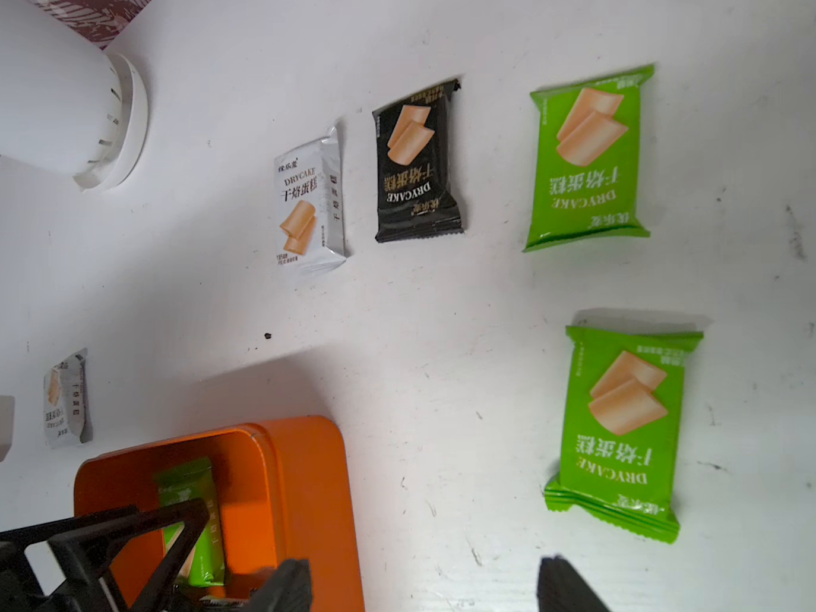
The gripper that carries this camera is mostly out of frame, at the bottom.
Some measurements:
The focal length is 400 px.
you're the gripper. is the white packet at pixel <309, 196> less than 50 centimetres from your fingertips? yes
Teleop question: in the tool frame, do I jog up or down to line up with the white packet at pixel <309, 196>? In the gripper's own frame, pointing straight at the white packet at pixel <309, 196> requires the gripper to move up.
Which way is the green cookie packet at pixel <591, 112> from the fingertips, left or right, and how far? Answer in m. That's 0.077 metres to the right.
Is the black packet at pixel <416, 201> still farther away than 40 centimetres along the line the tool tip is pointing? no
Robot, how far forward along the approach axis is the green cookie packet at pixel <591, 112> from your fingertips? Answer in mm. Around 146 millimetres to go.
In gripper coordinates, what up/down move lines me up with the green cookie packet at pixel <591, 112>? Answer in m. Move 0.097 metres up.
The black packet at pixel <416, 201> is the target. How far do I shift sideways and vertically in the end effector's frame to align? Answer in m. Shift 0.003 metres to the left and 0.058 metres up.
